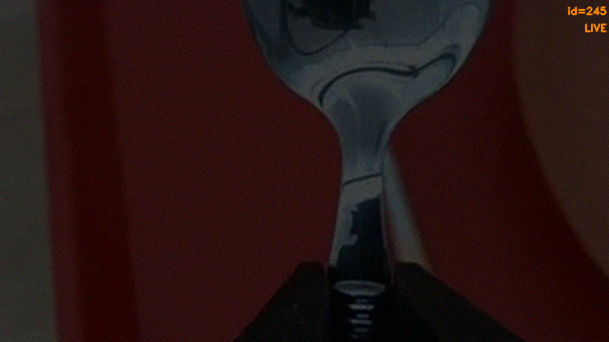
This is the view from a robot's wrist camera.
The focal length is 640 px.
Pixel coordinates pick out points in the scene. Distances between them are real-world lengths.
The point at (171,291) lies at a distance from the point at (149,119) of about 3 inches.
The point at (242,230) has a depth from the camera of 10 inches.
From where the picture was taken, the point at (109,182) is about 10 inches away.
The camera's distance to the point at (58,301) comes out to 9 inches.
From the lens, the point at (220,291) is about 9 inches away.
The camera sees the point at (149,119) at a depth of 10 inches.
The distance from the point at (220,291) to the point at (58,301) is 2 inches.
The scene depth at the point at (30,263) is 10 inches.
